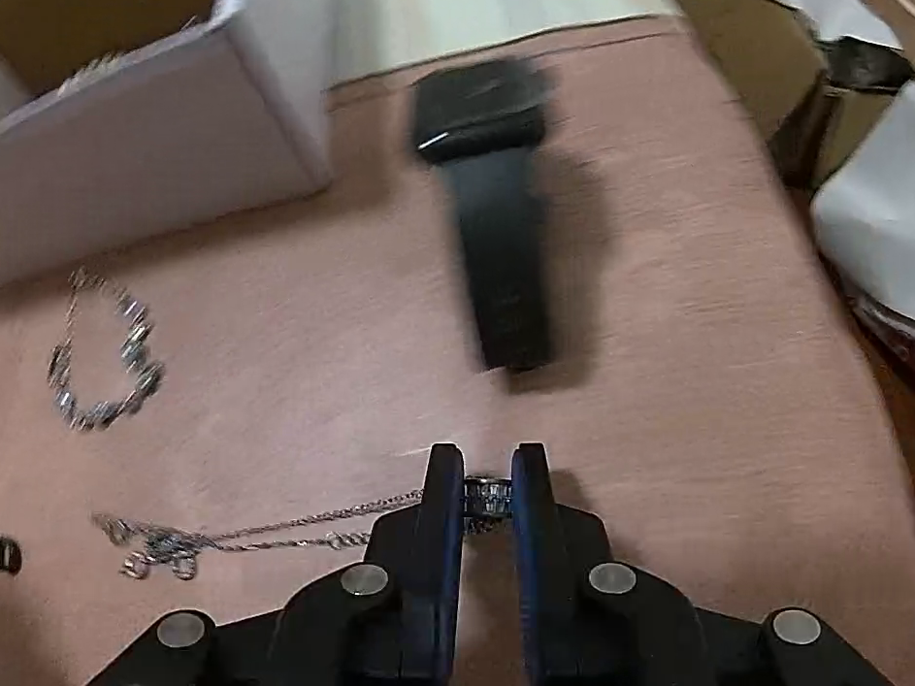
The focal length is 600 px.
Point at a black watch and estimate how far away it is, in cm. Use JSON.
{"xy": [494, 194], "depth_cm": 11.7}
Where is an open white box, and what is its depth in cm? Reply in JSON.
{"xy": [122, 134], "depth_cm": 13.2}
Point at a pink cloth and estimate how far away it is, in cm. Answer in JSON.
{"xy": [684, 329], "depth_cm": 14.3}
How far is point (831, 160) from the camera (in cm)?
51.2
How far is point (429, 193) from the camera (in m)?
0.168
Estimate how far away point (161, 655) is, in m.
0.054
